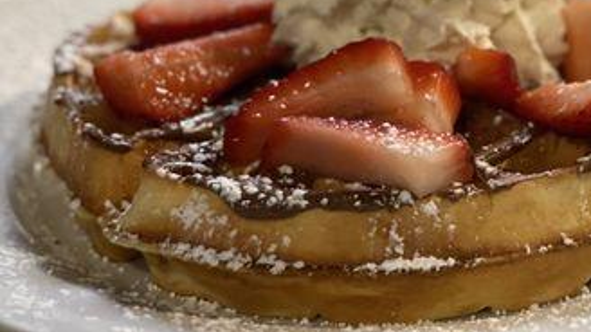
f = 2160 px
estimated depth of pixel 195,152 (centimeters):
51.8
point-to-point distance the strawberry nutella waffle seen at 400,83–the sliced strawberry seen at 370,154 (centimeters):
2.7
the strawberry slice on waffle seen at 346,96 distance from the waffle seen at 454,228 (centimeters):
4.6
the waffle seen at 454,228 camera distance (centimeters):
49.4
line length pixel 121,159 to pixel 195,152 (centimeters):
1.9
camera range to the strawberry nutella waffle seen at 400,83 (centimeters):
51.8
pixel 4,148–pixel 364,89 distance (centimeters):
11.8
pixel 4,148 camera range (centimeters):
57.9
